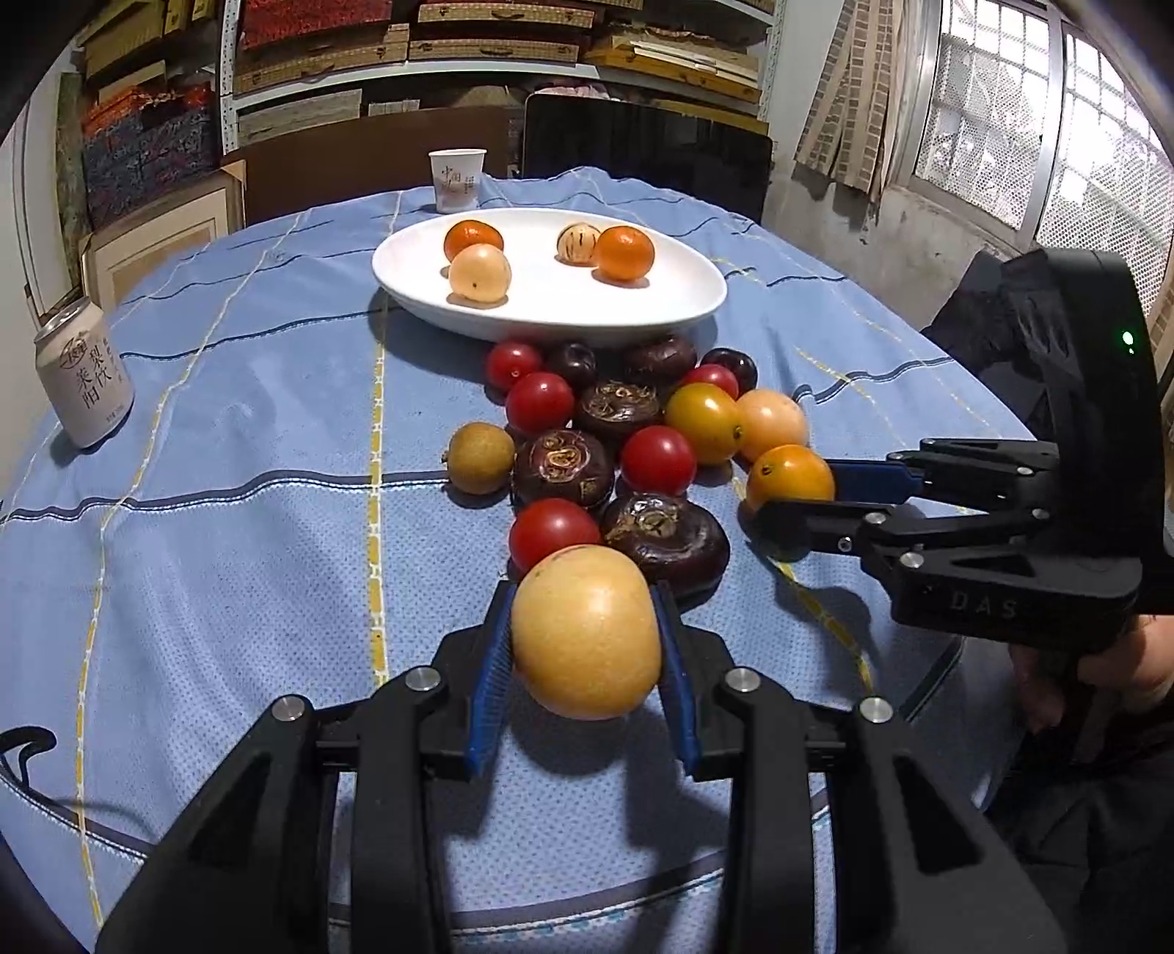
Q1. If a portrait-mode effect kept the foreground crisp and blurred the background, which of the tan fruit near (580, 617) or the paper cup would end up sharper?
A1. the tan fruit

Q2. If your eyes travel down the frame, which of the tan fruit near (580, 617) or the paper cup is the final one they meet?
A2. the tan fruit

Q3. With scissors working down from the picture's top, which of the paper cup or the tan fruit near (580, 617) do they reach first?
A3. the paper cup

